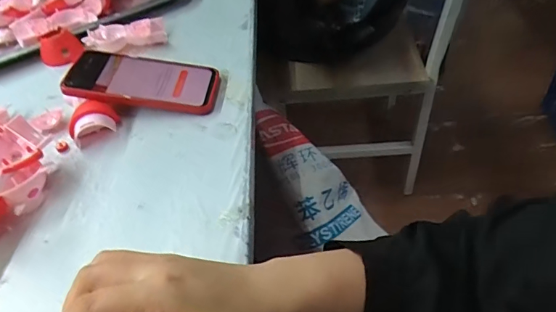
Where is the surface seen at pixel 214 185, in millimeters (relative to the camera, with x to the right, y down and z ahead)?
(-60, 28, 421)

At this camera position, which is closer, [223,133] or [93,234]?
[93,234]

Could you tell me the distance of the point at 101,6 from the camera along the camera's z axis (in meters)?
0.640

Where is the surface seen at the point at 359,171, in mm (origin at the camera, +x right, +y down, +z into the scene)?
(217, 41, 1178)

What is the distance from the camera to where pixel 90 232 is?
0.395 meters

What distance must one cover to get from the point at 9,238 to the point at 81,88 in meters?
0.170

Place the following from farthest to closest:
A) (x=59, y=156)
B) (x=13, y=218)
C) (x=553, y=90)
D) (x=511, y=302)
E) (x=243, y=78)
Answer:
(x=553, y=90) > (x=243, y=78) > (x=59, y=156) > (x=13, y=218) > (x=511, y=302)

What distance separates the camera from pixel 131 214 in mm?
406

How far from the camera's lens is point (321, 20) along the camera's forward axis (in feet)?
2.930

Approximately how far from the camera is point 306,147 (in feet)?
2.807

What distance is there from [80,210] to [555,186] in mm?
1271

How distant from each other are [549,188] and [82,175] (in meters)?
1.267

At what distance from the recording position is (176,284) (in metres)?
0.258

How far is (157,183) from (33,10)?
15.03 inches

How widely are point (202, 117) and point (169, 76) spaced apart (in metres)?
0.068

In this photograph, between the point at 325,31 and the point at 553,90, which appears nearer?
the point at 325,31

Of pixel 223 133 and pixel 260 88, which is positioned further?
pixel 260 88

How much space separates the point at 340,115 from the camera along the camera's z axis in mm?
1144

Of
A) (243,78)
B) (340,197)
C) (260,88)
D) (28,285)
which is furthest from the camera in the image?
(260,88)

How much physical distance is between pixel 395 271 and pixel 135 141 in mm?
295

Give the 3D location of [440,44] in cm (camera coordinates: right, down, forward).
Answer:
(31.9, -21.9, 87.1)

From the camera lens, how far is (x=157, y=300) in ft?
0.826

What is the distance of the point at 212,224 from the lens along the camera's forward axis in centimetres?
39.2
